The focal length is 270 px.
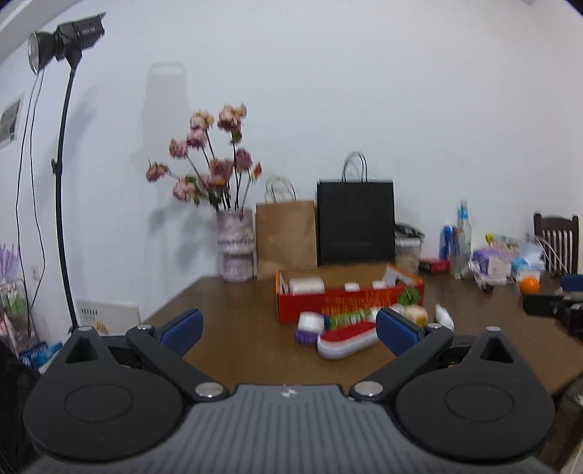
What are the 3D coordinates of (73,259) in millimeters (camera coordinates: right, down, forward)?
(-1094, 81, 1047)

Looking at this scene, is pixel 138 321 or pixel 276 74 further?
pixel 138 321

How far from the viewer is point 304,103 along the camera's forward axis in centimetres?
93.5

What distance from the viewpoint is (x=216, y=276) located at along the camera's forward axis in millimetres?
969

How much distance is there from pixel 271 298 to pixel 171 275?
21.12 inches

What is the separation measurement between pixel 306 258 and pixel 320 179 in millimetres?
293

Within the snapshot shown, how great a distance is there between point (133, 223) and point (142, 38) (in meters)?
0.930

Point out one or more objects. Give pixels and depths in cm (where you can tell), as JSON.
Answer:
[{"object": "small white bottle", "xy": [445, 317]}, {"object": "open red cardboard box", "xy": [350, 301], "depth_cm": 55.1}]

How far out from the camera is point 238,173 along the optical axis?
83.9cm

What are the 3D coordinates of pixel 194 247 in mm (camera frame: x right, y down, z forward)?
(-375, 17, 1023)

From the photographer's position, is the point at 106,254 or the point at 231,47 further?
the point at 106,254

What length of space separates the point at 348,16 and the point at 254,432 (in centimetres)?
135.3

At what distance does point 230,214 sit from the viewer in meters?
0.872

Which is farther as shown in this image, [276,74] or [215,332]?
[276,74]

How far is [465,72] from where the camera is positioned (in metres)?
0.876

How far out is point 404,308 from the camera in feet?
1.784

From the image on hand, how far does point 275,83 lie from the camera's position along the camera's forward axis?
0.928 metres

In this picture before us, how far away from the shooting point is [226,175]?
30.85 inches
